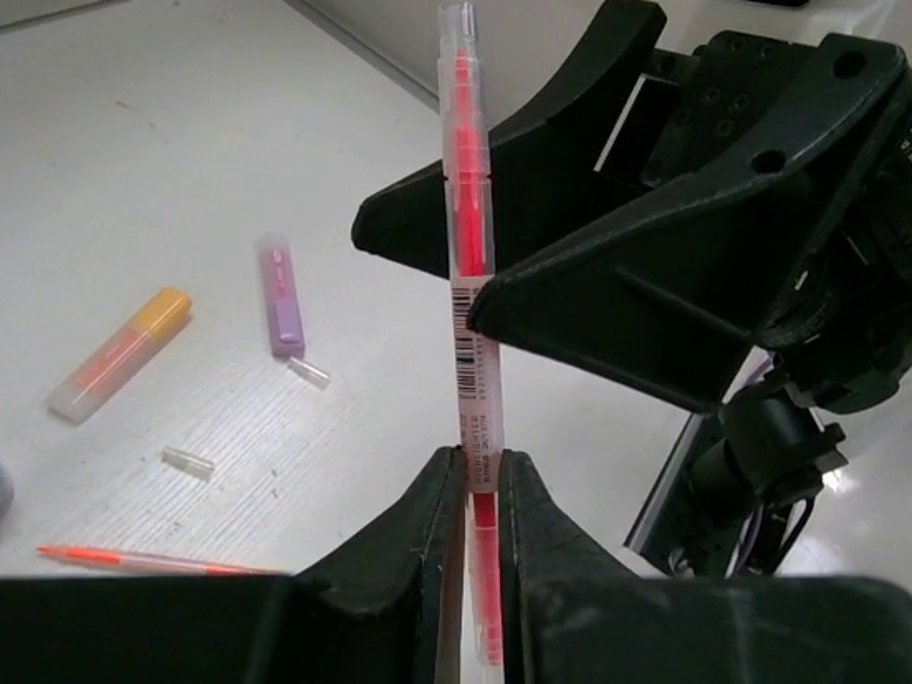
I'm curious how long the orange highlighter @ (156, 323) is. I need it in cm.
11.7 centimeters
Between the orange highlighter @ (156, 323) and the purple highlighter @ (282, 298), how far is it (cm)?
9.2 centimeters
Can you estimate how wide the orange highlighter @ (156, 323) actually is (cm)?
2.9 centimeters
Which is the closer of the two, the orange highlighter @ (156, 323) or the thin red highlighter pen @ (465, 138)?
The thin red highlighter pen
